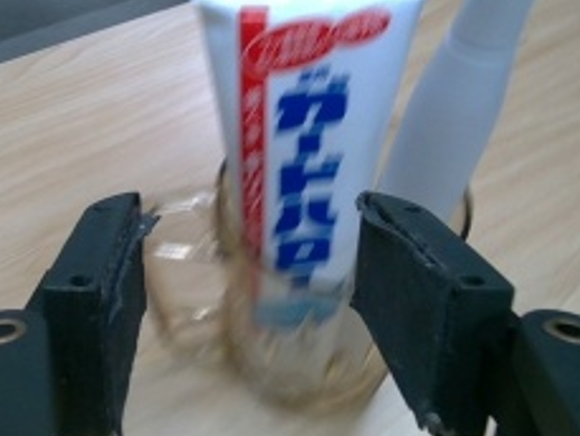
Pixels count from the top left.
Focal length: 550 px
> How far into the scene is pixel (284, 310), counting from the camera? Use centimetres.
That's 18.6 centimetres.
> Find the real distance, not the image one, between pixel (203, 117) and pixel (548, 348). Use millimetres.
298 millimetres or so.
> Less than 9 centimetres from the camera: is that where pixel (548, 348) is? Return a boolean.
true
